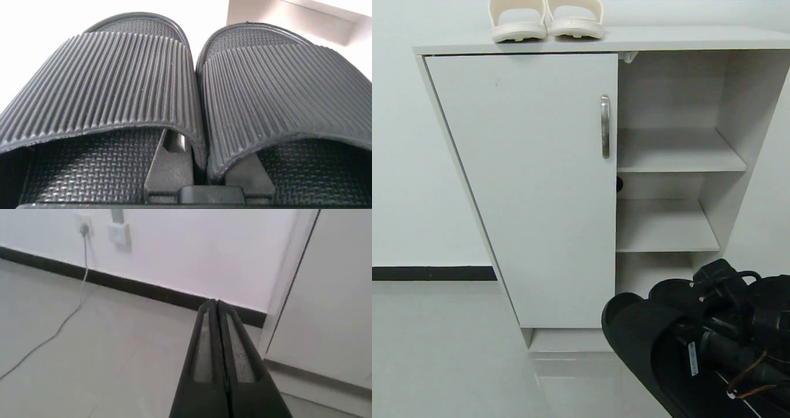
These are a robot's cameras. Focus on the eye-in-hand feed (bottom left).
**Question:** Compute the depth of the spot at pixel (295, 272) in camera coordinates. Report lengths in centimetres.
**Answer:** 48.5

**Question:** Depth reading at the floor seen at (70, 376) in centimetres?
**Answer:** 78.5

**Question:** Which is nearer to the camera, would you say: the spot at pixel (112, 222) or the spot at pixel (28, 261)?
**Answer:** spot at pixel (112, 222)

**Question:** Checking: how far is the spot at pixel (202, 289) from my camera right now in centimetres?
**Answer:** 93.8

